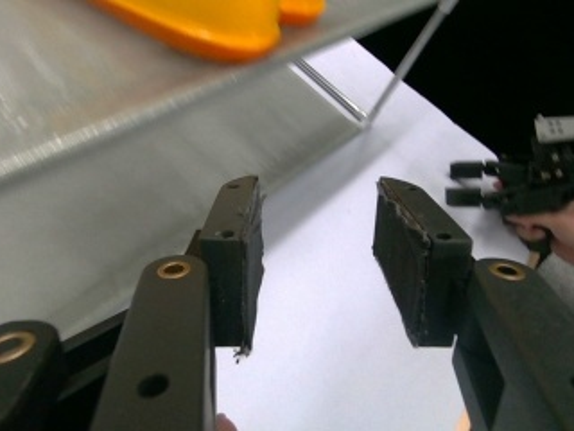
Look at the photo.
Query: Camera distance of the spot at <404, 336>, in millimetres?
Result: 367mm
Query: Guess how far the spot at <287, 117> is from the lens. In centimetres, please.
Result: 47.4cm
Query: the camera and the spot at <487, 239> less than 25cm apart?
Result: no
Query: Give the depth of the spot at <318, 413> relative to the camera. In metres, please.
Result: 0.305m
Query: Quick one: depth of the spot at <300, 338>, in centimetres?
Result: 33.4cm
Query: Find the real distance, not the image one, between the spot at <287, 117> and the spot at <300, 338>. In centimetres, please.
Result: 26.5cm
